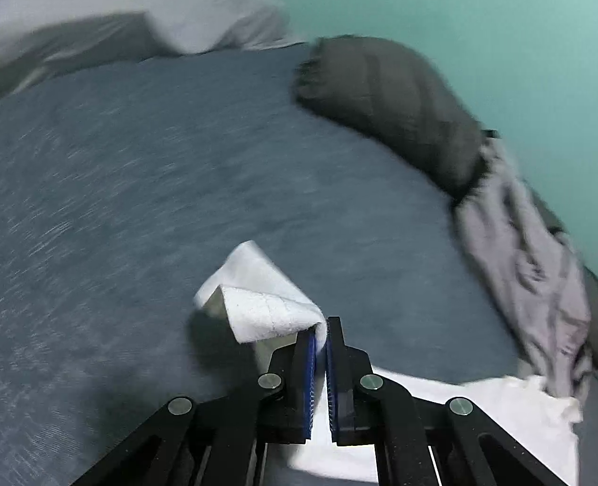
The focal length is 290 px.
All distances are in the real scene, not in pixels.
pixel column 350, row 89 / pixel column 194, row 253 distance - 43.6 centimetres
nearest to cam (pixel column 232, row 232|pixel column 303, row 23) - pixel column 232, row 232
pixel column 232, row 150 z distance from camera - 35.3 centimetres
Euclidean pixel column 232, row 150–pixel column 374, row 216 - 22.2 centimetres
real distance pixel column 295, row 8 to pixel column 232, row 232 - 91.0 centimetres
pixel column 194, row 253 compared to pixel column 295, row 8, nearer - pixel column 194, row 253
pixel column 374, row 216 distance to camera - 42.2 centimetres
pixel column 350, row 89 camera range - 49.4 centimetres
